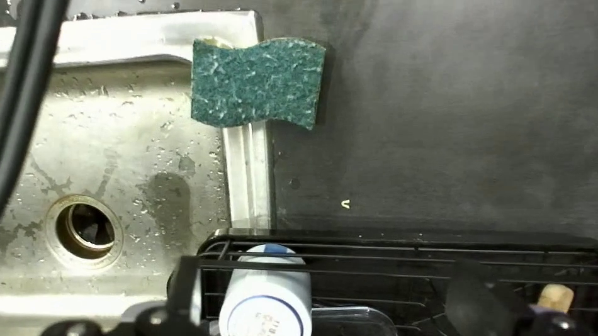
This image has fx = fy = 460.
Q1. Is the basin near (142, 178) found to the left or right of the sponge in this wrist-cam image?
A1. Left.

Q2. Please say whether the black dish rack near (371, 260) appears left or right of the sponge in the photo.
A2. Right.

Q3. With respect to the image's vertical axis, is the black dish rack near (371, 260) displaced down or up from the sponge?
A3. Down.

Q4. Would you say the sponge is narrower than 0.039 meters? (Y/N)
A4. N.

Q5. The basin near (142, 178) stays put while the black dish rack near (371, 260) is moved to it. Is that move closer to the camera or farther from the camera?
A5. Farther.

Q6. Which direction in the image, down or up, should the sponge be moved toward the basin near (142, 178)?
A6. Down.

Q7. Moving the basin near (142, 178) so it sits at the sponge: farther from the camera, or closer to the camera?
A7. Closer.

